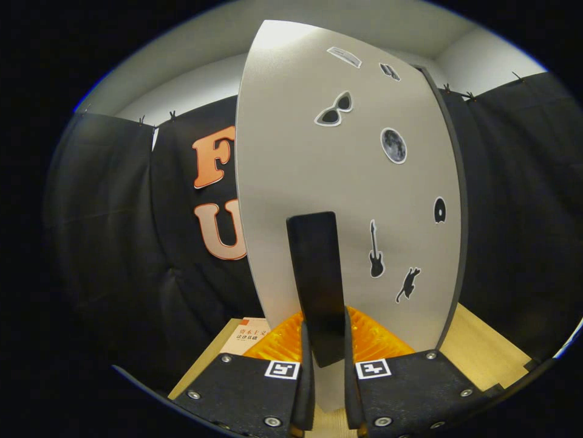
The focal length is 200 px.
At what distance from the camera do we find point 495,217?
2.009 ft

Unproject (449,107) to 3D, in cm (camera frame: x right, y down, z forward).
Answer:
(79.9, -72.3, 64.5)

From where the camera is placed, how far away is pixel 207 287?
0.969m

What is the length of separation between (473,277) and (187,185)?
1.569 meters

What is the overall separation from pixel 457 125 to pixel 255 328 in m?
1.419

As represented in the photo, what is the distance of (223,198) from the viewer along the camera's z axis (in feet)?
2.863

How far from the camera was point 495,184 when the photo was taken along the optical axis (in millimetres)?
598

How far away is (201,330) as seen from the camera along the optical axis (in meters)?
0.884

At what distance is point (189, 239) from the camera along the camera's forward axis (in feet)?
3.089

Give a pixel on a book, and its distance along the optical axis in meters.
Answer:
(246, 337), 0.555 meters

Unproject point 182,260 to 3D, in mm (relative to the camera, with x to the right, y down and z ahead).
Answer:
(-596, 238, 938)

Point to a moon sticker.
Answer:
(393, 145)

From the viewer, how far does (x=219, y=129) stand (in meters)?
0.848

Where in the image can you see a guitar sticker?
(375,253)

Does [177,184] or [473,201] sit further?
[177,184]

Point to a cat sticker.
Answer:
(408, 285)

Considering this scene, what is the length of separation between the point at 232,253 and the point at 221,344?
47.9 cm

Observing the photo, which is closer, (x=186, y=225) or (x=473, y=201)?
(x=473, y=201)

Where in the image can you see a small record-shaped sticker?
[439,210]

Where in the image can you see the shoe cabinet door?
(322,182)

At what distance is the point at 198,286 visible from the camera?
0.956 m

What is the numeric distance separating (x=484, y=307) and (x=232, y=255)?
1.444 metres

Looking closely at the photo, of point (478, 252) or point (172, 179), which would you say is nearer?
point (478, 252)
